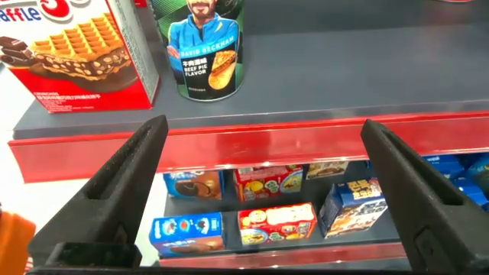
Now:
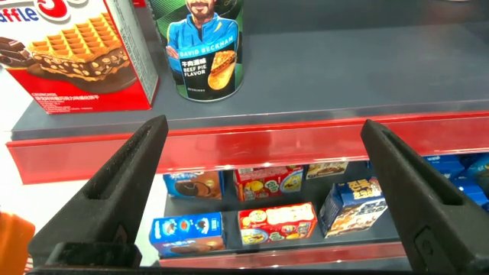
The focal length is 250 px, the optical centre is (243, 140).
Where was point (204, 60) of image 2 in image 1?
[205, 60]
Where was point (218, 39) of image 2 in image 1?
[218, 39]
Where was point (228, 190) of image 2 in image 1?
[228, 190]
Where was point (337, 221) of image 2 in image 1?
[337, 221]
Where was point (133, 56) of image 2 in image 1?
[134, 56]
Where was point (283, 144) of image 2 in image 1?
[282, 144]
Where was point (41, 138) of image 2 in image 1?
[43, 137]
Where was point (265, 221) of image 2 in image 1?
[265, 221]
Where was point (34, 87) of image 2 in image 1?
[36, 86]
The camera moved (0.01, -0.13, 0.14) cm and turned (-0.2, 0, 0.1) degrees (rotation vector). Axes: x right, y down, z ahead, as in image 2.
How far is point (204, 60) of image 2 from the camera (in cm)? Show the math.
Match in image 1: (205, 60)
Lens distortion: small
Without the rotation = (205, 60) rotated by (0.2, 0, -0.1) degrees = (205, 59)
Parallax in x = 205 - 204 = 1 px, too small to triangulate
Depth by eye: about 19.9 cm
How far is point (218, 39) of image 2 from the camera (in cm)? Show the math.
Match in image 1: (218, 39)
Lens distortion: small
Without the rotation = (218, 39) rotated by (0.2, 0, -0.1) degrees = (218, 38)
Parallax in y = 38 - 39 = -1 px, too small to triangulate
Depth by eye: about 18.9 cm
